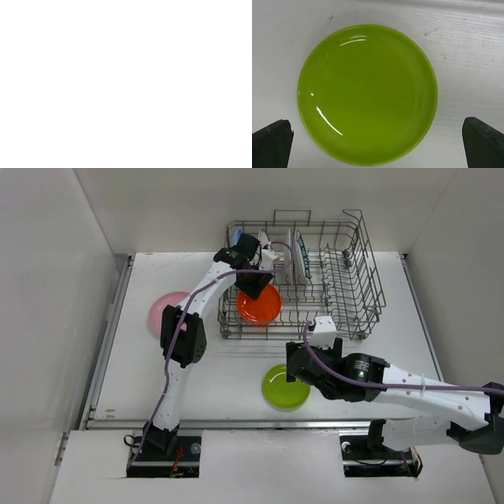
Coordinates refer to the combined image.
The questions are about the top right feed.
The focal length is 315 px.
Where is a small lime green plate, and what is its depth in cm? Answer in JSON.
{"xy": [368, 94], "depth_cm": 34.3}
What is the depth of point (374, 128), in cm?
34.2
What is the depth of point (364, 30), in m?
0.341
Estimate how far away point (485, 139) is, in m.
0.114
